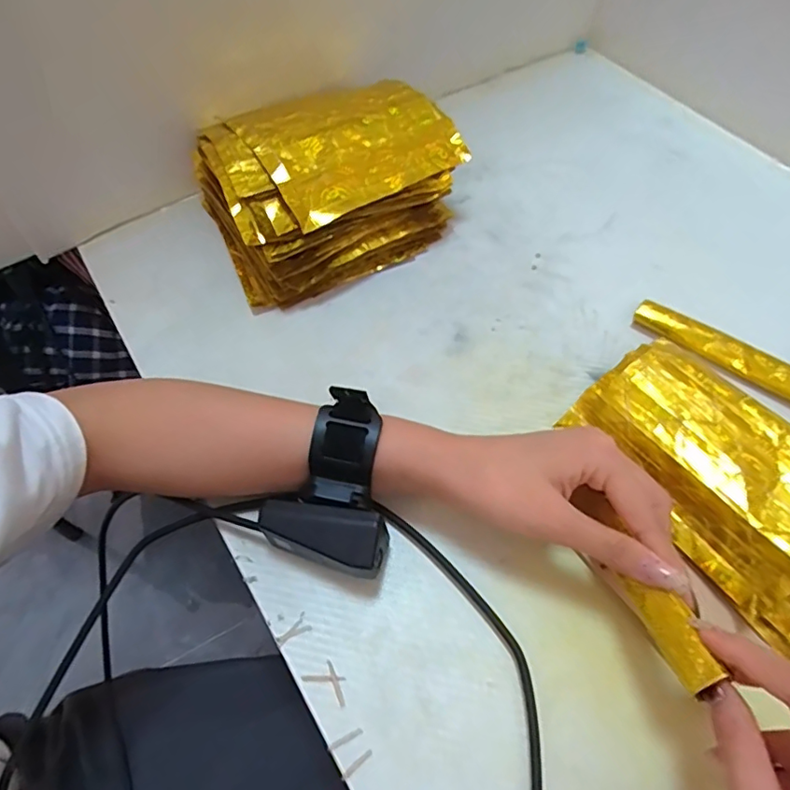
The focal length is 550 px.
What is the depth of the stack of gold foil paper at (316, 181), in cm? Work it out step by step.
Edges: (219, 229), (459, 132)
Actual size ≈ 20.4 cm
Size in pixels = √((459 − 219)² + (229 − 132)²) = 259 px
Distance = focal length × actual size / size in pixels = 550 × 20.4 / 259 = 43.3 cm
